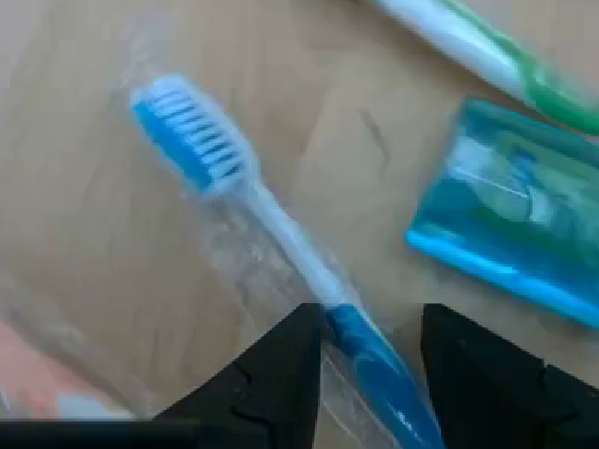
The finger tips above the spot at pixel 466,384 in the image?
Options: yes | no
yes
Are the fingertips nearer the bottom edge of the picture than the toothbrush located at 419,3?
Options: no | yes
yes
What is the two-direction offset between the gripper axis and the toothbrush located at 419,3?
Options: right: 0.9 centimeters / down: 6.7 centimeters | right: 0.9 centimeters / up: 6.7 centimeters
right: 0.9 centimeters / up: 6.7 centimeters
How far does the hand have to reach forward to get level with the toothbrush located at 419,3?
1.6 centimeters
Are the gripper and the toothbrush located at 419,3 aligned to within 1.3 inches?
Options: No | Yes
No
